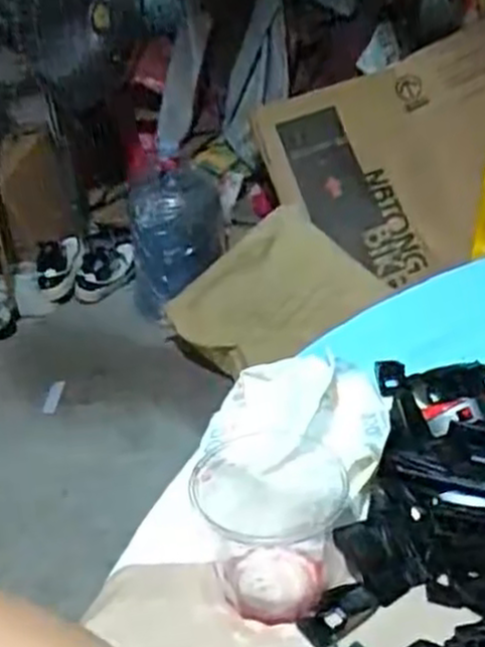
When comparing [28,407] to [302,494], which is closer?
[302,494]

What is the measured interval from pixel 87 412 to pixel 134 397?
5.28 inches

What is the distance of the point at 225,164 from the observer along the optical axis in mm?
2700

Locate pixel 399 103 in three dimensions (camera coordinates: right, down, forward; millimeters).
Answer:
(445, -617, 2309)

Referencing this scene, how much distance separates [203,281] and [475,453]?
1.736 metres

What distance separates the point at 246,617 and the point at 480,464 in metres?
0.166

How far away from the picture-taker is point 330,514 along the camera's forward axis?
1.271ft

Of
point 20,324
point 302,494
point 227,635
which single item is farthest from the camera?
point 20,324

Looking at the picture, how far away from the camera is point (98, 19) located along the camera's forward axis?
101.92 inches

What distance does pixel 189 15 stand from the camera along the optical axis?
273.4 centimetres

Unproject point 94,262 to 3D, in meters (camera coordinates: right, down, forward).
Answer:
(-0.524, -0.209, 2.692)

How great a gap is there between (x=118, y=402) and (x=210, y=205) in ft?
2.209

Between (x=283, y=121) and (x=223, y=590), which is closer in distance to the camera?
(x=223, y=590)

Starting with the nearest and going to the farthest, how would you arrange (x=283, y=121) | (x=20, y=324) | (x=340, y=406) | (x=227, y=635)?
(x=227, y=635) < (x=340, y=406) < (x=283, y=121) < (x=20, y=324)

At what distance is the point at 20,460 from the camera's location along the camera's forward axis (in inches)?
75.63

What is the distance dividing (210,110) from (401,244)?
3.233 ft

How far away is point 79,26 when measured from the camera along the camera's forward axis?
2.643m

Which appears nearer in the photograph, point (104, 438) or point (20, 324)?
point (104, 438)

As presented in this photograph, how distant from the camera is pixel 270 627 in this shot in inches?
13.92

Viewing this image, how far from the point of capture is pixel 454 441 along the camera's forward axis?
17.71 inches

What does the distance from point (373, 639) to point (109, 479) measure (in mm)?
1650

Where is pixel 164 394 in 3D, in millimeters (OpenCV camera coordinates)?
(-215, 198, 2059)

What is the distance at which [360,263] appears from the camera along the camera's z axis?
218.4 centimetres
